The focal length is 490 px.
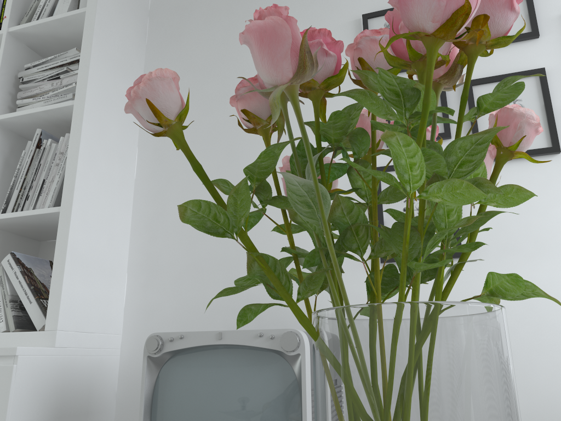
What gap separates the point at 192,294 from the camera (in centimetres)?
164

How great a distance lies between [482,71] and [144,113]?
138cm

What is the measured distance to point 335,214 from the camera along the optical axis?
0.42 m

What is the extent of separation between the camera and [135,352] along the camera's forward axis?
1643 millimetres

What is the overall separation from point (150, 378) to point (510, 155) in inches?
39.0

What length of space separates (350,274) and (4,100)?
142 cm

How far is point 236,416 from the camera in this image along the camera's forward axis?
1.09 m

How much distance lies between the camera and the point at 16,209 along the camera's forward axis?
5.44 feet

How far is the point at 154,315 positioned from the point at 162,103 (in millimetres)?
1348

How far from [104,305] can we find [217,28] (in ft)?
3.71

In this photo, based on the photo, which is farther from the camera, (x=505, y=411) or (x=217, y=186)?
(x=217, y=186)

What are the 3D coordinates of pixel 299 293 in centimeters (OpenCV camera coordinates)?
(2, 8, 44)

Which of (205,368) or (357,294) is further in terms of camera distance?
(357,294)

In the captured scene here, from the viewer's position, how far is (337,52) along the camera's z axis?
0.48 metres

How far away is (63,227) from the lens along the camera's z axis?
1.50 m

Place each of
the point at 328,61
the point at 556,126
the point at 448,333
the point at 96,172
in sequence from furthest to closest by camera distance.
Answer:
the point at 96,172, the point at 556,126, the point at 328,61, the point at 448,333

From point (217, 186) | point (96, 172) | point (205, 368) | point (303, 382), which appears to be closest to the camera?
point (217, 186)

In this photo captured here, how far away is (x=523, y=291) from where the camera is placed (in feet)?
1.45

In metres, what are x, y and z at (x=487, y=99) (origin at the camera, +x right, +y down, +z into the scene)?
(0.17, -0.09, 0.40)

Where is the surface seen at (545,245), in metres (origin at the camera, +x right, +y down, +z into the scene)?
(0.73, 0.10, 1.34)

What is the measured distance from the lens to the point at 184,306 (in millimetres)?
1633

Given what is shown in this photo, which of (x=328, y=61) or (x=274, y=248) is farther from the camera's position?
(x=274, y=248)

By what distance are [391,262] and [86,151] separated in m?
1.04
